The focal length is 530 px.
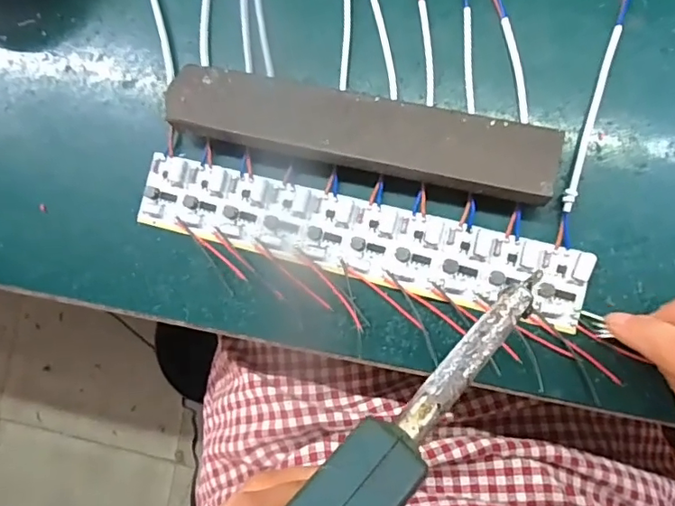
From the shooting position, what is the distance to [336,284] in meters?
0.281

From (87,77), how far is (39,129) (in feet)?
0.141

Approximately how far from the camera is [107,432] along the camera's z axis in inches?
42.82

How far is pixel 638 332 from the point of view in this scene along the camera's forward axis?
23.1 cm

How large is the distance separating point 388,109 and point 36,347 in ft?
3.550

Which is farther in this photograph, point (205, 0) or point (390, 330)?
point (205, 0)

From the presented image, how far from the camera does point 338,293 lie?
0.916ft

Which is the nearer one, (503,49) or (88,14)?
(503,49)

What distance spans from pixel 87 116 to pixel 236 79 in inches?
4.06

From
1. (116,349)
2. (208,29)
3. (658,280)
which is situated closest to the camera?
(658,280)

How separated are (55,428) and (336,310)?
3.398ft

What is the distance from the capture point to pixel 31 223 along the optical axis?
1.041ft

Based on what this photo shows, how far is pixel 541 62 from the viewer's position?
27.4 centimetres

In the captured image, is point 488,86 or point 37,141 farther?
point 37,141

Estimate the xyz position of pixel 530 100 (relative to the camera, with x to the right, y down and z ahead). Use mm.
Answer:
(99, -78, 274)

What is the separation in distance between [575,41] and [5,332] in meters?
1.198

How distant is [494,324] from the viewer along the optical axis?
208 millimetres

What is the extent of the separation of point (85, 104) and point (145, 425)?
917 mm

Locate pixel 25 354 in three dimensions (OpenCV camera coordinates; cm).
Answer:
(-64.5, 21.0, 109.9)

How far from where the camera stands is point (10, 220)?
320mm

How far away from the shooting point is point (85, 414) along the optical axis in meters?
1.081

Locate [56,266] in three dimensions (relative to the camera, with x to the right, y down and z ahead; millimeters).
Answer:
(-167, 8, 315)

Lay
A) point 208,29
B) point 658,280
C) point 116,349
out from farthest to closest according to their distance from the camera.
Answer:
1. point 116,349
2. point 208,29
3. point 658,280
